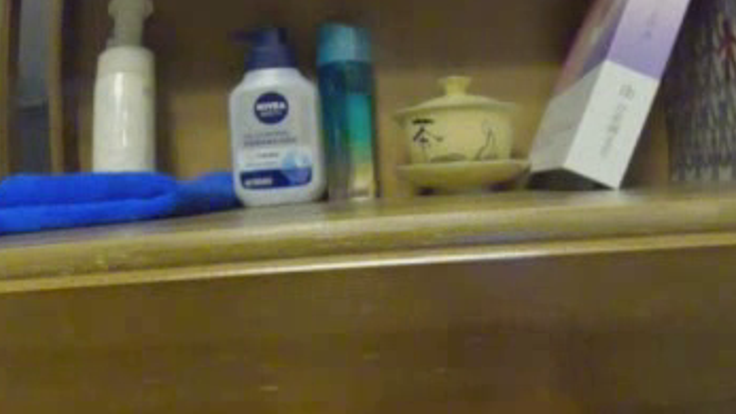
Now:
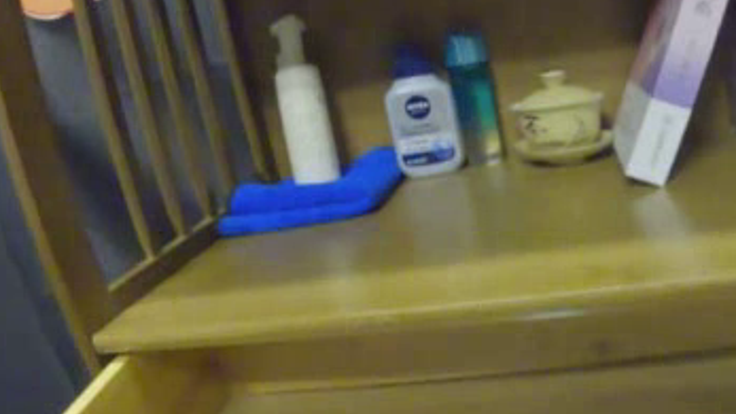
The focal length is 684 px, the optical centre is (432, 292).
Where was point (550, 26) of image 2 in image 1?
[459, 40]
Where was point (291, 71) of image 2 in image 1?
[119, 52]
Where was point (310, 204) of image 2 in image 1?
[96, 198]
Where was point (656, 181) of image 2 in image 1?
[604, 180]
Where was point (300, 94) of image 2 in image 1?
[122, 79]
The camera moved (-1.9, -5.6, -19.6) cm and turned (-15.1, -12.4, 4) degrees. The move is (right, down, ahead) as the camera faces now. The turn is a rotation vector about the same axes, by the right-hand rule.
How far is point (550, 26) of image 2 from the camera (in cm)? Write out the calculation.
Match in image 1: (459, 40)
Lens distortion: too large to triangulate
Depth ≈ 58.5 cm
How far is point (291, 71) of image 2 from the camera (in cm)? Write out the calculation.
Match in image 1: (119, 52)
Lens distortion: too large to triangulate
Depth ≈ 59.6 cm
